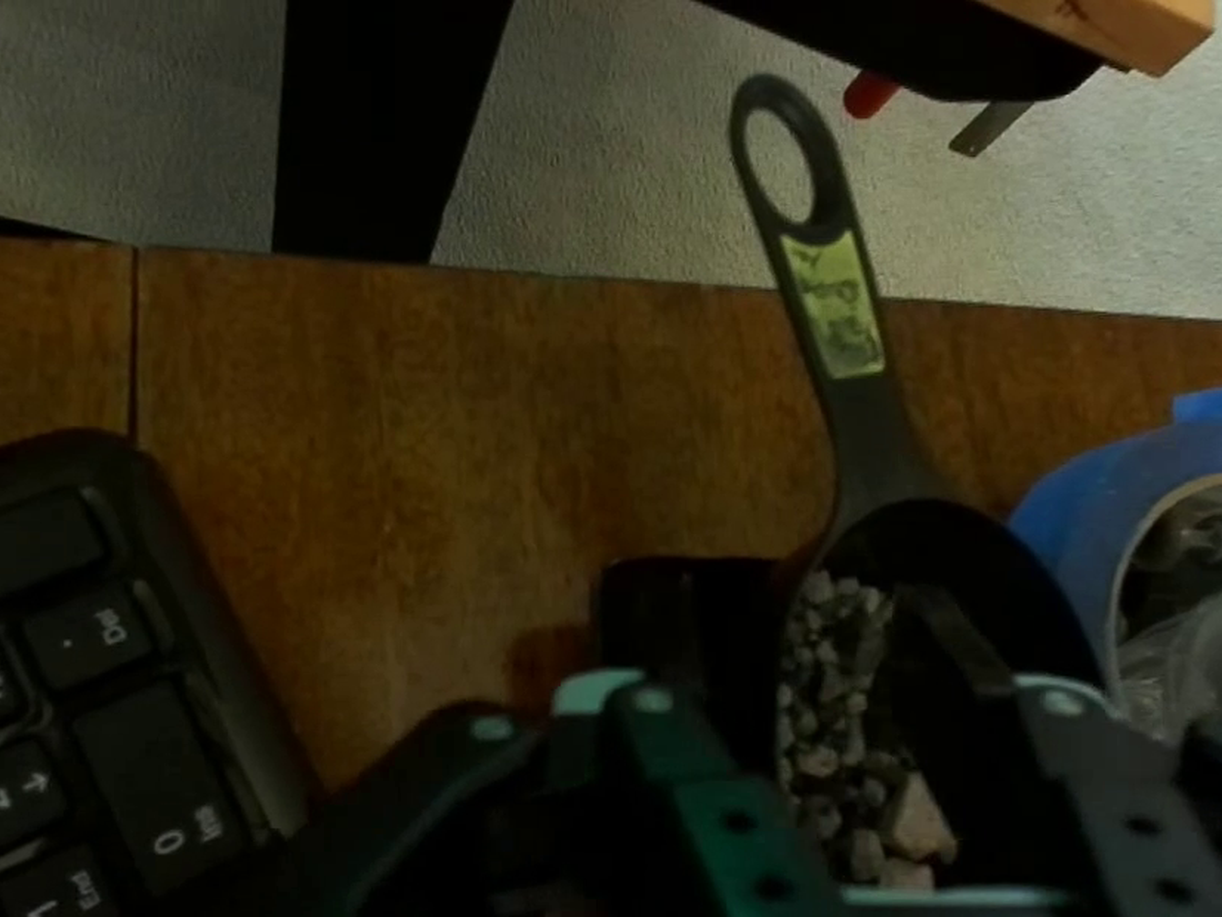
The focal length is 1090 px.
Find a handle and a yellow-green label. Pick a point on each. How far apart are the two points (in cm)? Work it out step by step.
Handle: at (883, 475), depth ~ 18.8 cm
Yellow-green label: at (824, 268), depth ~ 18.9 cm
Offset in the image plane ~ 3.8 cm
Depth offset = 18.9 - 18.8 = 0.1 cm
Straight-line distance = sqrt(offset in the image plane**2 + depth offset**2) = sqrt(3.8**2 + 0.1**2) = 3.8 cm
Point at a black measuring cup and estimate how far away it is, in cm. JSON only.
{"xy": [910, 537], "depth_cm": 19.7}
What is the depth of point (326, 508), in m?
0.22
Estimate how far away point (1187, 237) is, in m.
1.41
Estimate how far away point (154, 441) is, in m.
0.21
